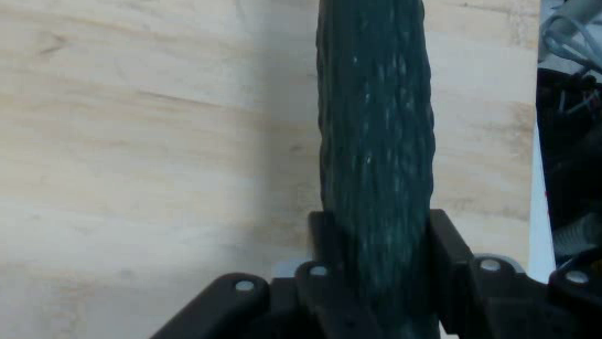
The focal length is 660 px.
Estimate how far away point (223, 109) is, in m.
0.25
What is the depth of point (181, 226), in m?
0.24
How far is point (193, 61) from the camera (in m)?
0.25
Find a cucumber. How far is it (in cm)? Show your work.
Location: (375, 117)
Edge pixels: (321, 131), (432, 128)
Size in pixels = √((432 - 321)² + (131 - 128)²) = 111 px
True size ≈ 3.0 cm
Distance = focal length × true size / size in pixels = 660 × 3.0 / 111 = 17.8 cm
